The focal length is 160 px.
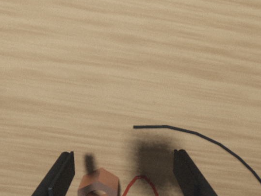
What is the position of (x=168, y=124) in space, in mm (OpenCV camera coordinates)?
(40, 27, 163)

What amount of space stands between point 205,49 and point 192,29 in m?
0.023

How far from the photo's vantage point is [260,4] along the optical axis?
14.1 cm

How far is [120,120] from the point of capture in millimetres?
161

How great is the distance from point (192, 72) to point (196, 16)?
0.168 feet

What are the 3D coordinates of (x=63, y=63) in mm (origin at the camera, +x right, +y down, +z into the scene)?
(-64, -32, 148)

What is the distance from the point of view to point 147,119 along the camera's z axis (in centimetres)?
16.1

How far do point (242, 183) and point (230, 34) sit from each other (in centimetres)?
16.4

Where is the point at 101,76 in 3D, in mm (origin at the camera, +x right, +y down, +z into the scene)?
(-28, -21, 151)

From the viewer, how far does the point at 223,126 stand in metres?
0.165

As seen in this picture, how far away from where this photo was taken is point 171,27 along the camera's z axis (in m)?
0.144

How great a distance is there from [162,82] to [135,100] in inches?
1.27

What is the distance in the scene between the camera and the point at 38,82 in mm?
151

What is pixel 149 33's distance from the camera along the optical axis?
0.144 m

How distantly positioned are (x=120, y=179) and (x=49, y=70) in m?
0.136

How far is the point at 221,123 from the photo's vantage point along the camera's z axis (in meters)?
0.164

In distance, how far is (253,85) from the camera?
0.157 meters
